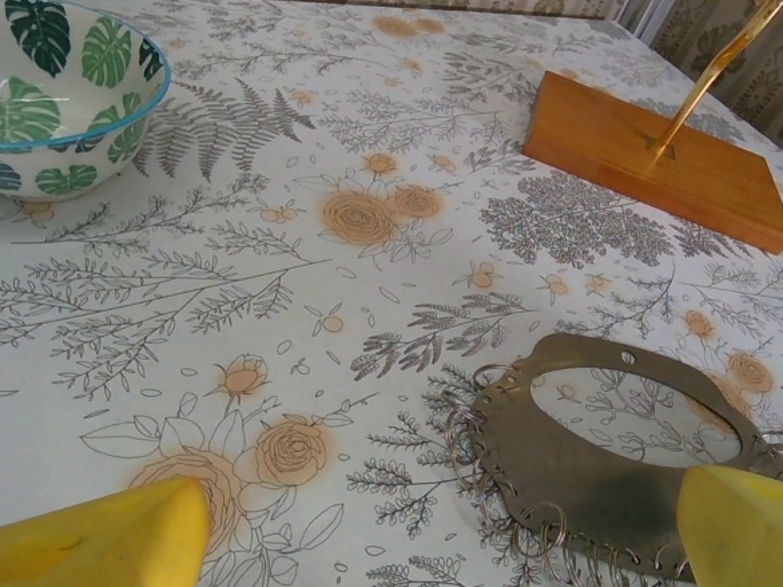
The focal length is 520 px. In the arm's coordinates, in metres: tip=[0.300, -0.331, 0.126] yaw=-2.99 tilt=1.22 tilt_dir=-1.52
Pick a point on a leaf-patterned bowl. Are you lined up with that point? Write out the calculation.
Leaf-patterned bowl: pixel (60, 173)
Spot straight below the gripper: below the image
Offset right in the image ≈ -0.143 m
Offset up in the image ≈ 0.147 m
Image right, in the arm's axes = (cos(yaw), sin(yaw)) = (cos(-2.99), sin(-2.99)) = (-0.989, -0.151)
Image up, in the arm's axes = (-sin(yaw), cos(yaw)) = (0.151, -0.989)
Move = offset right · image right + offset up · image up = -0.143 · (-0.989, -0.151) + 0.147 · (0.151, -0.989) = (0.164, -0.124) m
Goal = tip + move = (0.300, -0.331) + (0.164, -0.124) = (0.464, -0.455) m
Length of the move = √(0.164² + (-0.124)²) = 0.206 m
Lined up (within 0.02 m)? 0.206 ≥ 0.02, so no
